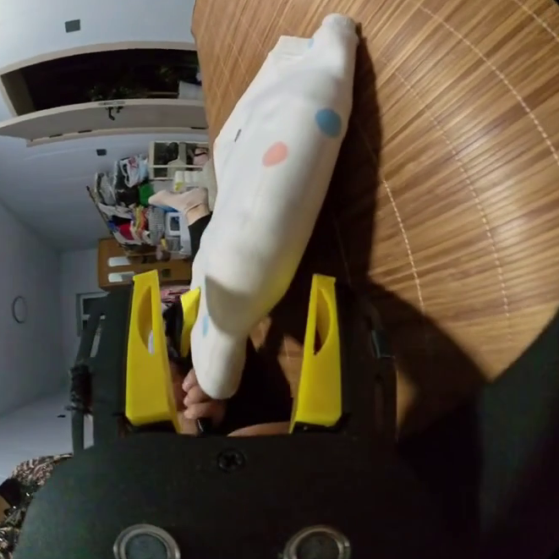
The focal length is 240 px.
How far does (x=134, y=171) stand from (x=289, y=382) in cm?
309.9

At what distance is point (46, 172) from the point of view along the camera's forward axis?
204.8 centimetres

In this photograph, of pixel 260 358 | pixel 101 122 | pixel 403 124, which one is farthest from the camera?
pixel 101 122

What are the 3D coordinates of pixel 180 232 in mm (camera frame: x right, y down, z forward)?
(-1225, -592, 2739)

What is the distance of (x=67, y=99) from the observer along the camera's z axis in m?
1.704

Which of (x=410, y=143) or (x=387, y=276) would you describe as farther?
(x=387, y=276)

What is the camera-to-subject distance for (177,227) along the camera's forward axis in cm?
274.1

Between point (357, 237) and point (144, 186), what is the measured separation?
3120 millimetres

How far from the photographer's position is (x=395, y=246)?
185 mm

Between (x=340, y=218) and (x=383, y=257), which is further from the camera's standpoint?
(x=340, y=218)

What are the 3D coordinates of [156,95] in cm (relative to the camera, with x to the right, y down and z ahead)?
(-173.3, -280.5, 259.5)

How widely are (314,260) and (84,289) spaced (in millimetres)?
6380

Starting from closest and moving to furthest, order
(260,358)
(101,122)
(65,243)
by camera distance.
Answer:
(260,358)
(101,122)
(65,243)

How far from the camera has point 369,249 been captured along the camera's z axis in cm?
21.0

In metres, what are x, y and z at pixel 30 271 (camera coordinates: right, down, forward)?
(-5.021, -0.193, 3.060)

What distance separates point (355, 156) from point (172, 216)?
2.970 metres

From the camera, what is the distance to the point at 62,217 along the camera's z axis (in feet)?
10.268

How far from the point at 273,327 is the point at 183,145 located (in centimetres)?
299.3

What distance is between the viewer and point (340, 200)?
232mm

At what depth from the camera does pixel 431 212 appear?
0.500ft

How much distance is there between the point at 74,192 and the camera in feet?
8.768

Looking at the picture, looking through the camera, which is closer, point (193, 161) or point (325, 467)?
point (325, 467)

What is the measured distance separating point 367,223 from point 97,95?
3.876 m
